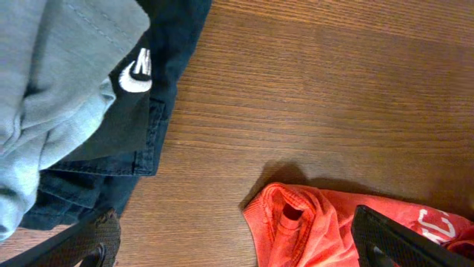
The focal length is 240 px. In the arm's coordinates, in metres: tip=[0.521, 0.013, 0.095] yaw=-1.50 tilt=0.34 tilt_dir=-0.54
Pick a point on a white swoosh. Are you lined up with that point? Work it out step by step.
White swoosh: pixel (132, 85)
Spot straight below the gripper: (211, 153)
Offset right in the picture: about -0.045 m
Offset up in the picture: about 0.052 m
Picture right, in the arm's axes = (cos(yaw), sin(yaw)) = (cos(-1.50), sin(-1.50)) = (0.071, -0.997)
Picture up, in the arm's axes = (-sin(yaw), cos(yaw)) = (0.997, 0.071)
Move = offset right * picture right + offset up * picture up = -0.045 * (0.071, -0.997) + 0.052 * (0.997, 0.071) = (0.049, 0.049) m
Goal = tip + move = (0.521, 0.013) + (0.049, 0.049) = (0.570, 0.062) m
Distance to move = sqrt(0.049^2 + 0.049^2) = 0.069 m
Lined up (within 0.02 m)? 0.069 >= 0.02, so no
